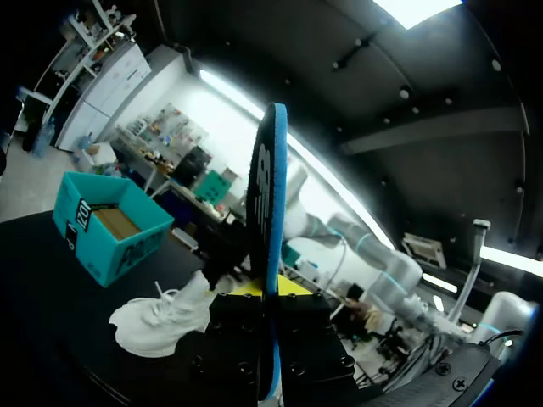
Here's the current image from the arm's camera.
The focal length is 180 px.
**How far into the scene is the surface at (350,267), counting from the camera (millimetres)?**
approximately 3774 millimetres

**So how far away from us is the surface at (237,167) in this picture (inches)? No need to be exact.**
approximately 122 inches

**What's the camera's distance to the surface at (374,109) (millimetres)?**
approximately 2002 millimetres

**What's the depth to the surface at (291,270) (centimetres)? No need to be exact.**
approximately 303 centimetres

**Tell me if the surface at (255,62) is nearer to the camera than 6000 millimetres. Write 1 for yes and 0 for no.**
1

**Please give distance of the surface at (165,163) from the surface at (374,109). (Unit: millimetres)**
approximately 3381 millimetres

